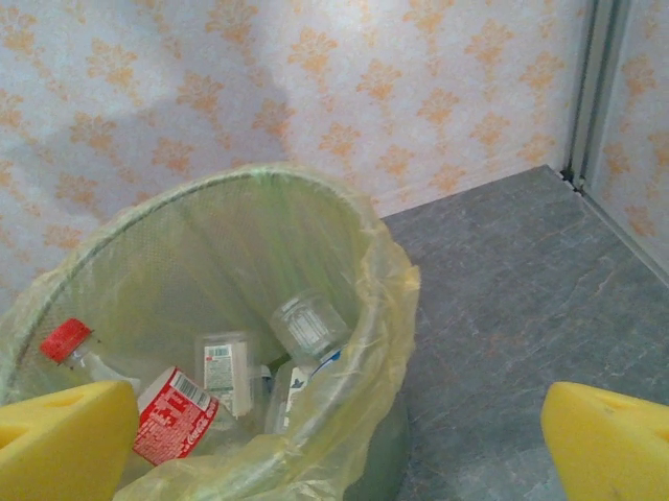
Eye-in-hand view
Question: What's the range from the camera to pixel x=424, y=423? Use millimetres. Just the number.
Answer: 441

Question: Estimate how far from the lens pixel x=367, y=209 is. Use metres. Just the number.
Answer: 0.270

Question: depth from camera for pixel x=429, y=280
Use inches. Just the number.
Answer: 22.2

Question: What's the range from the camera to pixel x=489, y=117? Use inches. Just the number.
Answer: 22.8

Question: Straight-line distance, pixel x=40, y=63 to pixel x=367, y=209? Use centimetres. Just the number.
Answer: 41.9

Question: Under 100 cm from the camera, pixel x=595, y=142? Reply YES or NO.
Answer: YES.

